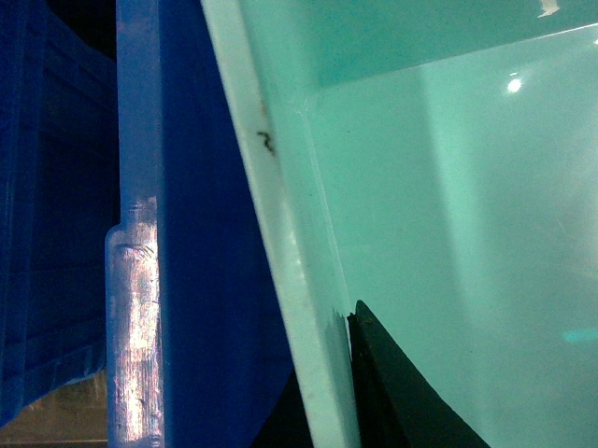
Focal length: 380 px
For this image, is the camera closer to the surface at column 568, row 238 or not, when compared with the surface at column 294, row 416? no
Estimate the camera's range to the surface at column 121, row 329. 5.0 inches, roughly.
How far back is the surface at column 57, row 374 relative to the surface at column 156, row 399, as seen by the camera? About 9.2 inches.
From where this photo was taken, how far away is the surface at column 364, row 404? I'd estimate 3.2 inches.
How far does the camera sit from the surface at column 177, row 25? I'd estimate 5.9 inches.
